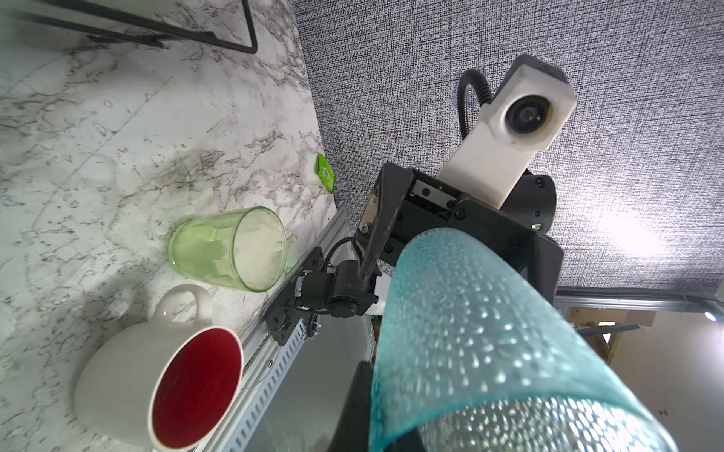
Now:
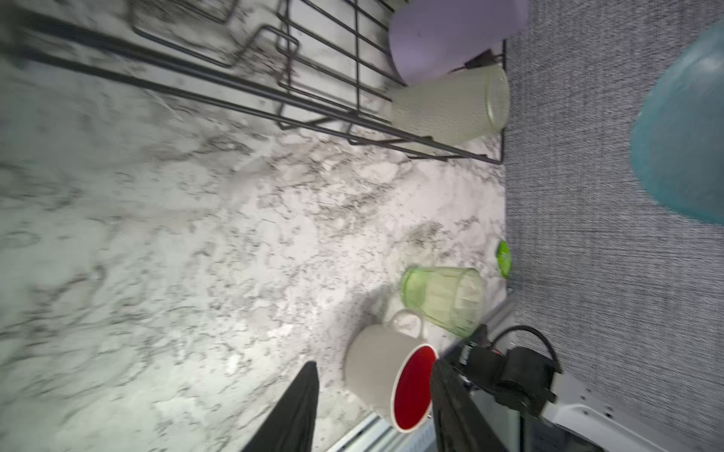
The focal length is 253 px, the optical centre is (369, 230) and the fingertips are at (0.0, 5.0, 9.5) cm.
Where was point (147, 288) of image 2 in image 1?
out of view
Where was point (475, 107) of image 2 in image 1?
out of view
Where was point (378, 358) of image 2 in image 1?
[123, 383]
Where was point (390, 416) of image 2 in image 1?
[158, 443]
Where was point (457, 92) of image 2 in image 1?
out of view
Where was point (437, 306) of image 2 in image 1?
[219, 269]
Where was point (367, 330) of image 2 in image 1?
[105, 345]
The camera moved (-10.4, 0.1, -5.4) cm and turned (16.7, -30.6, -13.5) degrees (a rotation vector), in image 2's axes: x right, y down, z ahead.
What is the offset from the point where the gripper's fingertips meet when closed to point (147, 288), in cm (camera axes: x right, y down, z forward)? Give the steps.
Match in image 1: out of view, so can't triangulate
Depth ≈ 17.6 cm
Right of the camera ≈ -15.5 cm
Down from the camera ≈ 3.8 cm
From the fingertips = (right, down, depth) - fingertips = (-15.5, 3.8, 17.6) - (0.0, 5.0, 9.5) = (-15.5, -1.2, 8.1) cm
Between the fingers? no
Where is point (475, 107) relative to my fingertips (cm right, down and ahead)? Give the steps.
Match in image 1: out of view, so can't triangulate
Depth ≈ 24.4 cm
Right of the camera ≈ 10.2 cm
Down from the camera ≈ -11.2 cm
From the fingertips = (right, down, depth) - fingertips = (10.2, -11.2, 24.4) - (0.0, 5.0, 9.5) = (10.2, -16.2, 14.9) cm
Between the fingers? no
